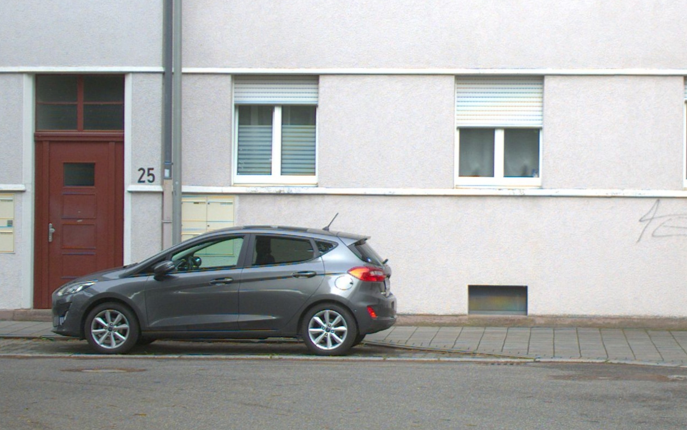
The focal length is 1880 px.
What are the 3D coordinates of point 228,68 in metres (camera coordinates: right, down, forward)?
(-1.56, -1.96, 25.45)

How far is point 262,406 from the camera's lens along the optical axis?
14.9m

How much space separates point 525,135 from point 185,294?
6115mm

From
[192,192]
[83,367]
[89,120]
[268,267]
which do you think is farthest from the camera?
[89,120]

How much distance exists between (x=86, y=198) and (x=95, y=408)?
37.2 feet

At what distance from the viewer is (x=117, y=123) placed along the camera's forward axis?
25825 millimetres

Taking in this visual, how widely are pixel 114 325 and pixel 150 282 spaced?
0.97 meters

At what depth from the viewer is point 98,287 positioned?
21583 mm

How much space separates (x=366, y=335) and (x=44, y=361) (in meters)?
3.62

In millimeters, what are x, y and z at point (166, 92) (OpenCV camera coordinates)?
(-2397, -1644, 25522)

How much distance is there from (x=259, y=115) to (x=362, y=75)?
5.58 feet

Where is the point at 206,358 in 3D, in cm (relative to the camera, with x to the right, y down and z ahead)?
(-150, 157, 2059)

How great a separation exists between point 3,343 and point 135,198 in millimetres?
3756

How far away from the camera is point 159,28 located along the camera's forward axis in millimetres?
25516

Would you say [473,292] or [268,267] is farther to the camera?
[473,292]

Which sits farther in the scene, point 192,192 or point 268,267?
point 192,192

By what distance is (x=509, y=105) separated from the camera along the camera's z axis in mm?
25192

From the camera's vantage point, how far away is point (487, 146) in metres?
25.4

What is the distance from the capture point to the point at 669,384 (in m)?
17.6

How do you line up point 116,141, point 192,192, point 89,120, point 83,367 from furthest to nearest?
point 89,120 > point 116,141 > point 192,192 > point 83,367

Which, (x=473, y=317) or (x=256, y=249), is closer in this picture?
(x=256, y=249)

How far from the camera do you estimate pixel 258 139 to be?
25.8 metres

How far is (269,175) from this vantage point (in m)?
25.6
